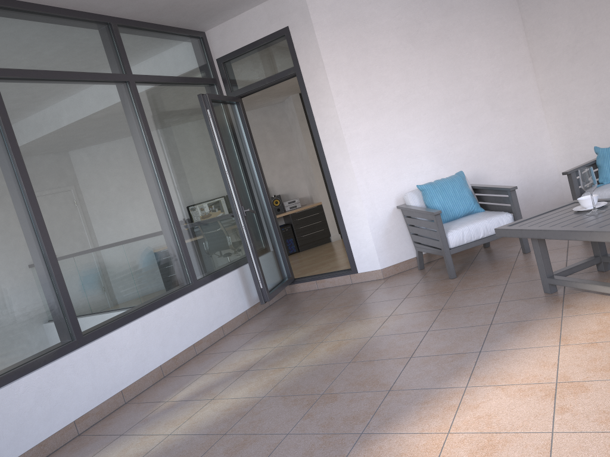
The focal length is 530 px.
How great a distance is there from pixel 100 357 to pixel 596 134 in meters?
4.84

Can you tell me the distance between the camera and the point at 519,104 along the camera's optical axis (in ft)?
18.3

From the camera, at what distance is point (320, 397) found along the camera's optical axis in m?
2.89

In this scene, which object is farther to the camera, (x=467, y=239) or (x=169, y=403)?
(x=467, y=239)

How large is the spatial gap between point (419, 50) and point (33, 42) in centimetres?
344

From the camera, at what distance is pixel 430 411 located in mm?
2403

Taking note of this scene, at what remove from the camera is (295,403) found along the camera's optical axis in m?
2.90

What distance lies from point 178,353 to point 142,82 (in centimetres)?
233

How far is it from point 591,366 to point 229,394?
6.72ft

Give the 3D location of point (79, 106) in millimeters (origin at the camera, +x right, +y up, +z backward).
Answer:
(-1690, 913, -3961)

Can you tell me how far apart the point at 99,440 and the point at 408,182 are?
11.5 ft

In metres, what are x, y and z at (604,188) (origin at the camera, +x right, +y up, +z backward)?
(2.44, 0.32, -4.30)

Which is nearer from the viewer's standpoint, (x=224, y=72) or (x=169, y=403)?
(x=169, y=403)

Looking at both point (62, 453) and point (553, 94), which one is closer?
point (62, 453)

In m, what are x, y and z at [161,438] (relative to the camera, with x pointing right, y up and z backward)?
(-0.80, -1.18, -2.95)

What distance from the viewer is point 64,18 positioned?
13.1 feet

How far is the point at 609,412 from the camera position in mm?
2014

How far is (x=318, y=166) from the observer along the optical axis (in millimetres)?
9424

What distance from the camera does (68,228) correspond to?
12.1 ft

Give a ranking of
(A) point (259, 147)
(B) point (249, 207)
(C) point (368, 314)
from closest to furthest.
1. (C) point (368, 314)
2. (B) point (249, 207)
3. (A) point (259, 147)

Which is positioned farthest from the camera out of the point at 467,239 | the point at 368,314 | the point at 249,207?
the point at 249,207

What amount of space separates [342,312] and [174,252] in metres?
1.52

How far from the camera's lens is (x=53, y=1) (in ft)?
12.6
